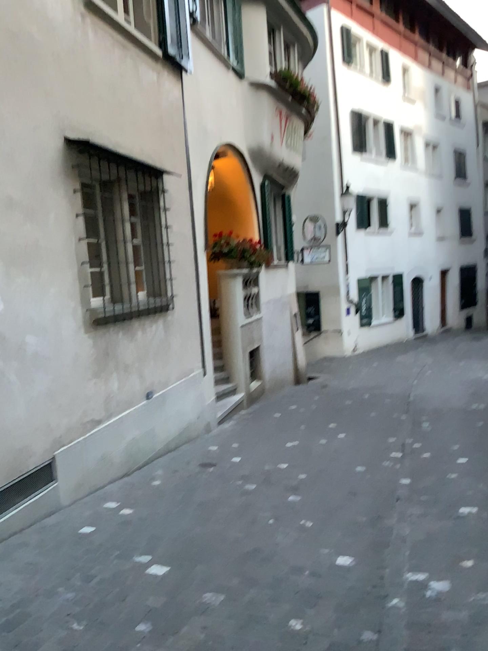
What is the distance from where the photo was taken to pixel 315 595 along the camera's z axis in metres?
2.75

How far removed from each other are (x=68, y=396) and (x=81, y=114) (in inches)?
89.7

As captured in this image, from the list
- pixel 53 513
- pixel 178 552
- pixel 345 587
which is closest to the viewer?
pixel 345 587

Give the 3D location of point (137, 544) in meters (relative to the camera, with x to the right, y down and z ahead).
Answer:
(-0.65, 1.39, 3.35)

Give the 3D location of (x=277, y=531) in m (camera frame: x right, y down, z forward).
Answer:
(0.23, 1.41, 3.60)

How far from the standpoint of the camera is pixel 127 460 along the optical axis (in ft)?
16.2

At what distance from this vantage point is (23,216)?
3674mm

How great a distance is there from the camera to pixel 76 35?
444 centimetres

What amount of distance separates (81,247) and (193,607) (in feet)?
9.24

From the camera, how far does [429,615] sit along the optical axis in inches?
100

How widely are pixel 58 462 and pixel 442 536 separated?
2.71 meters

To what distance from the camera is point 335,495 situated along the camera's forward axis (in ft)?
14.4

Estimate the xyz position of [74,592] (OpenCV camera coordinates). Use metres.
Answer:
(-0.85, 1.38, 2.73)

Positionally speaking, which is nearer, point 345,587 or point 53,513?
point 345,587

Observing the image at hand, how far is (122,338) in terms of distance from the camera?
4965 mm

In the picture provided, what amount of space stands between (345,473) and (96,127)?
12.4 ft

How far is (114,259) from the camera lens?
477cm

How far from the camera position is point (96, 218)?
4547 millimetres

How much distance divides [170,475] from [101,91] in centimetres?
343

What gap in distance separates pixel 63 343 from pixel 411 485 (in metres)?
3.10

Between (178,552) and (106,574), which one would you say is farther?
(178,552)

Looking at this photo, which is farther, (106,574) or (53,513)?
(53,513)

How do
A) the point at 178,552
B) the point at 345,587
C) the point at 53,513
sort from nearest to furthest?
1. the point at 345,587
2. the point at 178,552
3. the point at 53,513
